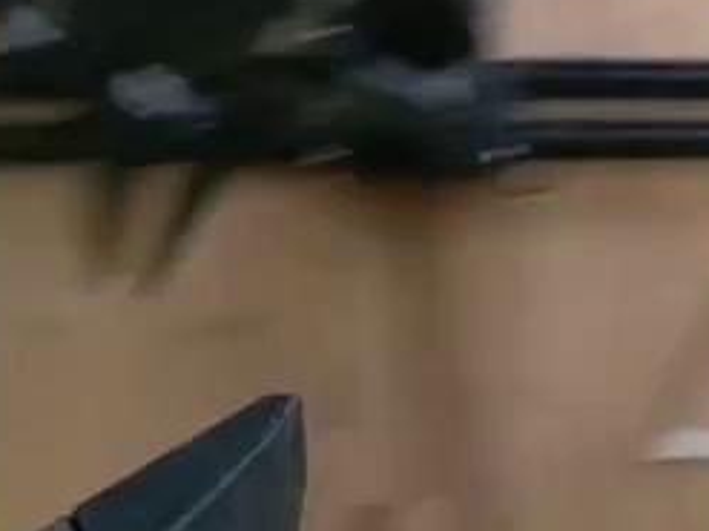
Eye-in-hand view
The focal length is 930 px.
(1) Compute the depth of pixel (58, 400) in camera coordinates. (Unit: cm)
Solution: 49.9 cm
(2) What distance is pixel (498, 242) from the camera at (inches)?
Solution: 21.9 in
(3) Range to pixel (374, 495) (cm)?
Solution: 46.4 cm
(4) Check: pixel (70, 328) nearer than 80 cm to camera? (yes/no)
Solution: Yes
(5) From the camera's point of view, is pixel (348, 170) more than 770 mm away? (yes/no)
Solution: No
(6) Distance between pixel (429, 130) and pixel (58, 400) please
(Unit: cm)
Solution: 25.3 cm
